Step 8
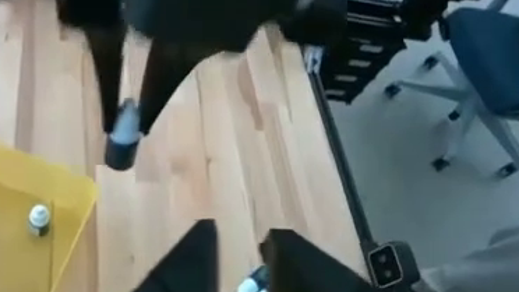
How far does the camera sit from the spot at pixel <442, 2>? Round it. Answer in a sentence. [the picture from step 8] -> I'd estimate 81 cm.
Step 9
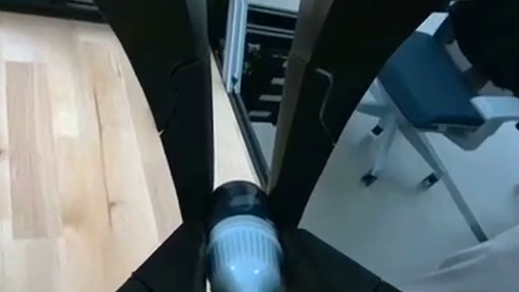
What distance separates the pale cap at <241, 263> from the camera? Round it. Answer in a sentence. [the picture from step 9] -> That's 9 cm.
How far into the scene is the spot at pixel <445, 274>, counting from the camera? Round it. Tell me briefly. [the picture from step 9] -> Close to 105 cm.
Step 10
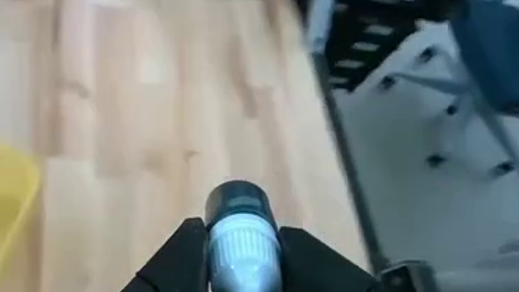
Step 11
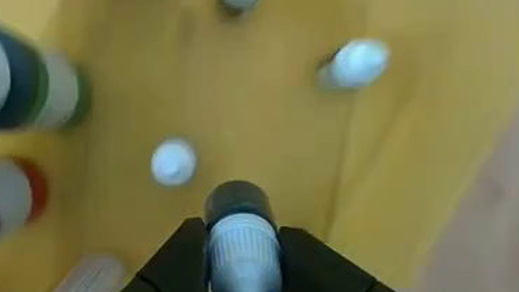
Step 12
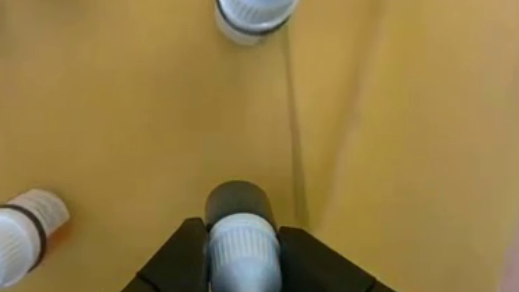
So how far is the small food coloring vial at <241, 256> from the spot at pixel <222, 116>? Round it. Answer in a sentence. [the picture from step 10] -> It's about 41 cm.
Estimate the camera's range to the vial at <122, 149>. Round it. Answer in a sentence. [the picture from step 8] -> I'd say 25 cm.
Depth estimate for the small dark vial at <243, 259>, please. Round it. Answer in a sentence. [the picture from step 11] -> The depth is 9 cm.
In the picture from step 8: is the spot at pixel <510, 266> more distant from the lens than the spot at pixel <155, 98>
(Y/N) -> Y
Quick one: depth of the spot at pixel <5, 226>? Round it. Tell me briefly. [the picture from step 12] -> Maybe 10 cm.
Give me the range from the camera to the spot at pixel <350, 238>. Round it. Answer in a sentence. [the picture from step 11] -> It's roughly 23 cm from the lens.
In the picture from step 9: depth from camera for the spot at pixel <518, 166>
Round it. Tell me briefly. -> Looks like 269 cm.
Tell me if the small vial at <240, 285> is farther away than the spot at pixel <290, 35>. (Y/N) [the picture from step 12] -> N
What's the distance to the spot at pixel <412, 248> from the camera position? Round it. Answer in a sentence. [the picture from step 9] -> That's 190 cm.
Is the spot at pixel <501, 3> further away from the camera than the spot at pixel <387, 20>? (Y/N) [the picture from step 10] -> Y
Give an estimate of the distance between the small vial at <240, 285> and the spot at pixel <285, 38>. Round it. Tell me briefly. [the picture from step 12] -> roughly 7 cm
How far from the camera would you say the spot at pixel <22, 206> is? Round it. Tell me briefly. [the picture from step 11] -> Roughly 17 cm.
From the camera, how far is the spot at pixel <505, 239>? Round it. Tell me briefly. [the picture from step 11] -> Roughly 24 cm from the viewpoint.
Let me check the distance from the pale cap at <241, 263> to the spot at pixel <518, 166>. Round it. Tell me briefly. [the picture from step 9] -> Best guess: 297 cm.
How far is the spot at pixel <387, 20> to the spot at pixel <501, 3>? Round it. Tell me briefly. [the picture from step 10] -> Roughly 144 cm in a straight line.
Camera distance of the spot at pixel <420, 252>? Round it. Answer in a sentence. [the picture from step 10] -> I'd say 168 cm.
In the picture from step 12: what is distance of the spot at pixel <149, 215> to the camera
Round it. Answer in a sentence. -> It's 13 cm away.
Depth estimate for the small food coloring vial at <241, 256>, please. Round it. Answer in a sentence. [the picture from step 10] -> The camera is 9 cm from the small food coloring vial at <241, 256>.
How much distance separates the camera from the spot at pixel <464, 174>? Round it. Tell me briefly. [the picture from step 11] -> 23 cm.
